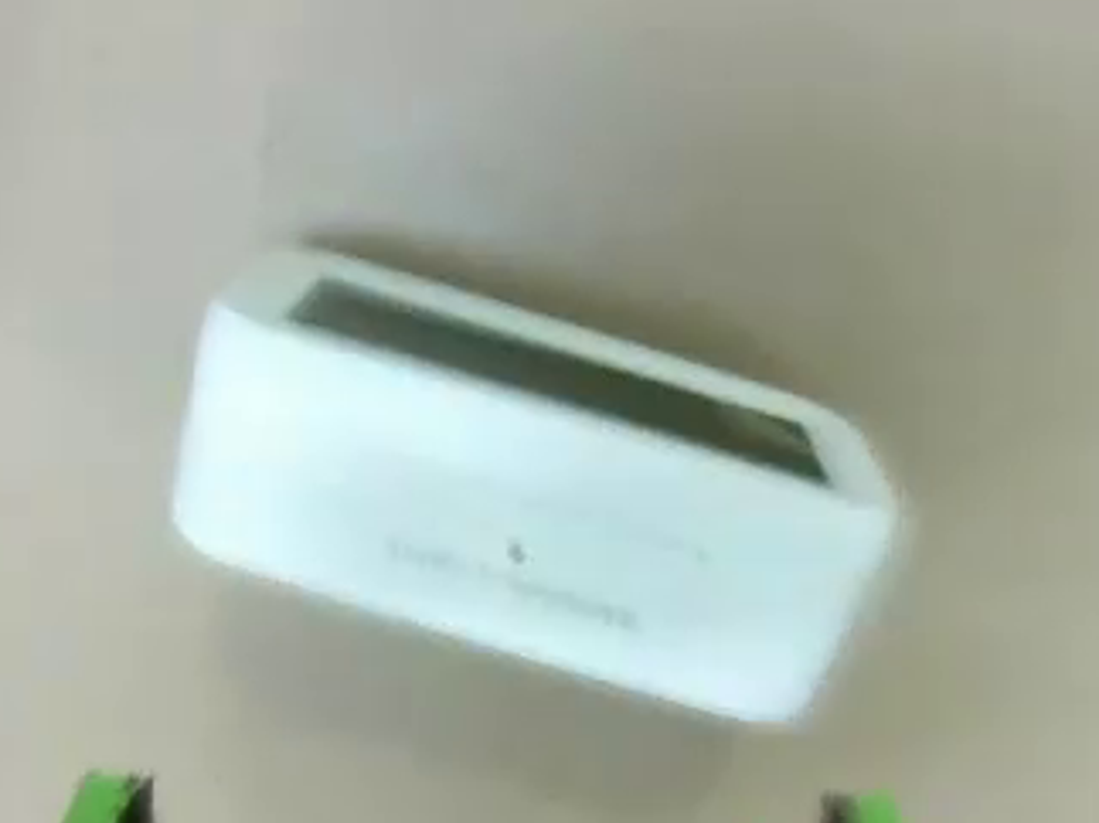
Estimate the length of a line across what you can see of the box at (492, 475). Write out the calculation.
True span ~ 13.2 cm
Edge pixels: (191, 383), (871, 591)
Span in the image = sqrt((871 - 191)**2 + (591 - 383)**2) = 711 px
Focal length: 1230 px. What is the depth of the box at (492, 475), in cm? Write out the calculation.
Distance = focal length * true span / span in the image = 1230 * 13.2 / 711 = 22.8 cm
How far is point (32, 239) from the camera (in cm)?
28.6
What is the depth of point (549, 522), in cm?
21.7
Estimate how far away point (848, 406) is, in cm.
27.2
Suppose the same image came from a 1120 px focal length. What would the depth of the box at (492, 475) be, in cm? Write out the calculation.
Distance = focal length * true span / span in the image = 1120 * 13.2 / 711 = 20.8 cm
